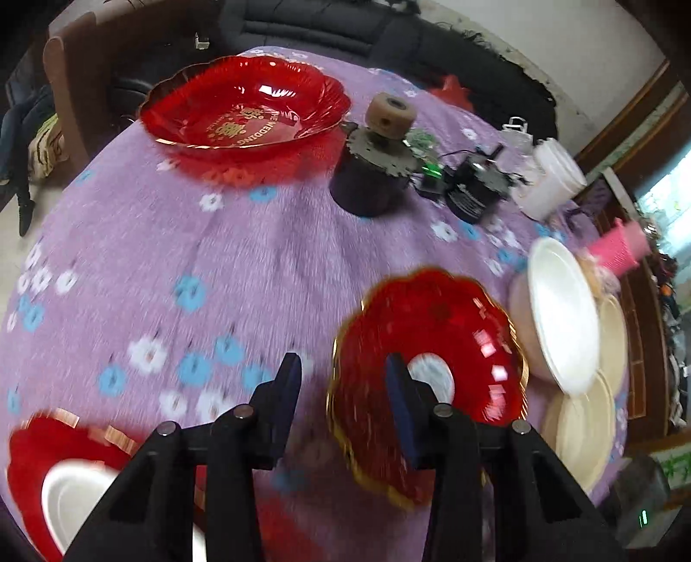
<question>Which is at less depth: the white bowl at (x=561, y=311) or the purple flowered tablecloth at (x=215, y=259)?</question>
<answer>The purple flowered tablecloth</answer>
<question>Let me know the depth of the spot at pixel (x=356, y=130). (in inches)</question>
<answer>6.8 in</answer>
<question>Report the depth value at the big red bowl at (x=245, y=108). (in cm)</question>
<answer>22.5 cm</answer>
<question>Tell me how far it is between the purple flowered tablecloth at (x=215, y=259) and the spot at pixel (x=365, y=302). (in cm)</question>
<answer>10.0 cm</answer>
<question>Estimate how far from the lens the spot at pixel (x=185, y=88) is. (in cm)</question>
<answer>18.0 cm</answer>
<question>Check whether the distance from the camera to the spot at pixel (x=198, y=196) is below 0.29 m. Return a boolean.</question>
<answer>True</answer>
